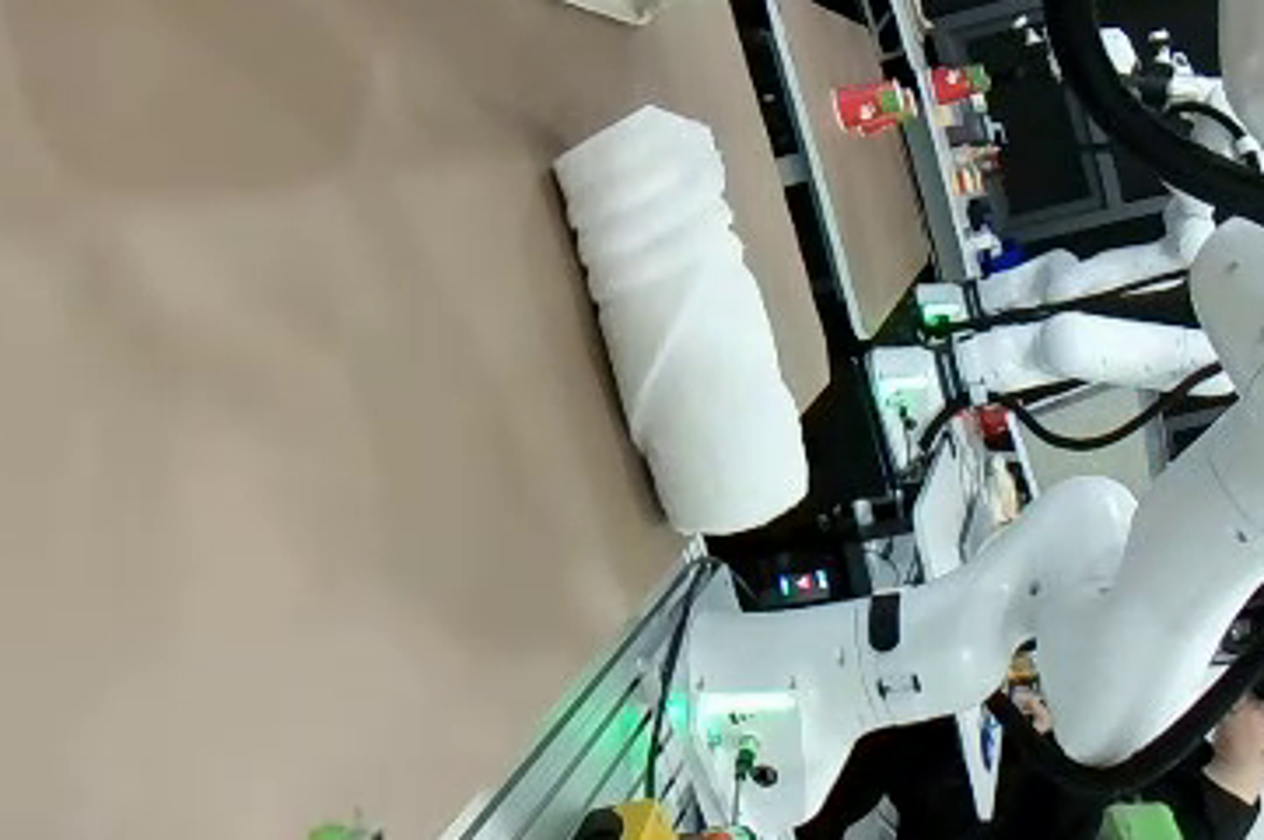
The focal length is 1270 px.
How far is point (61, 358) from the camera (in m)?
0.290
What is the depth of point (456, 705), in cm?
44.0
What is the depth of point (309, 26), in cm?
42.9
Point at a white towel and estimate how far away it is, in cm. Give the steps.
Location: (698, 320)
Edges: (620, 122), (747, 526)
Span in the image = sqrt((747 - 620)^2 + (526 - 122)^2) = 423 px
True span: about 20.7 cm
Distance = focal length * true span / span in the image = 1270 * 20.7 / 423 = 62.1 cm
